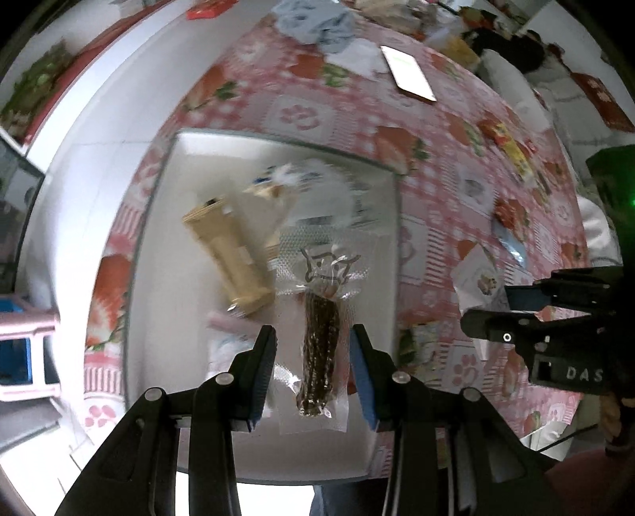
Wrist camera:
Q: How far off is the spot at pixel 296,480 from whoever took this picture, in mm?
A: About 171 mm
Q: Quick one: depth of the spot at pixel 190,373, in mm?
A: About 176 mm
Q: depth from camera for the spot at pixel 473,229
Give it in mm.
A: About 273 mm
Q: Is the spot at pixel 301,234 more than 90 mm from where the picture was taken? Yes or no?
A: Yes
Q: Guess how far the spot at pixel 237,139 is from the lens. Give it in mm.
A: About 192 mm
